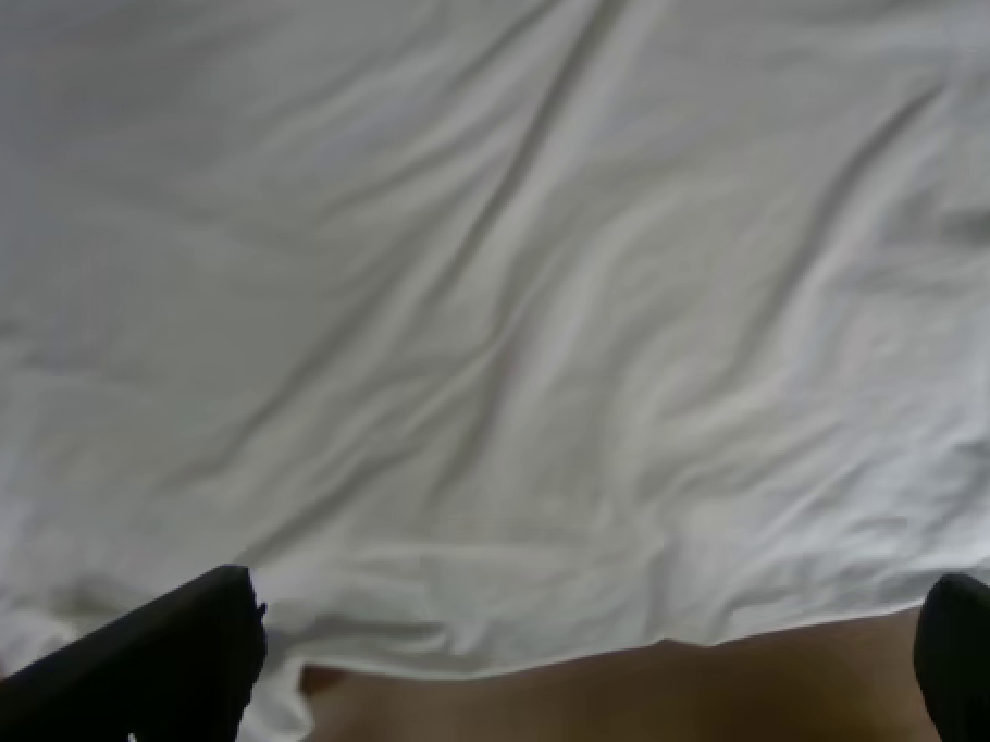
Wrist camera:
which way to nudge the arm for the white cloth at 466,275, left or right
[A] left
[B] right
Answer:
A
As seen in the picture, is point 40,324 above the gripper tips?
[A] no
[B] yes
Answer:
B
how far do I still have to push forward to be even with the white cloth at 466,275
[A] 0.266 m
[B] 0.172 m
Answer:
A
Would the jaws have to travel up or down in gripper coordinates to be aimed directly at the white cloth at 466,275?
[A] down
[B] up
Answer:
A
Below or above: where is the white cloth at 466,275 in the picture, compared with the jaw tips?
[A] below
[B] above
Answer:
B
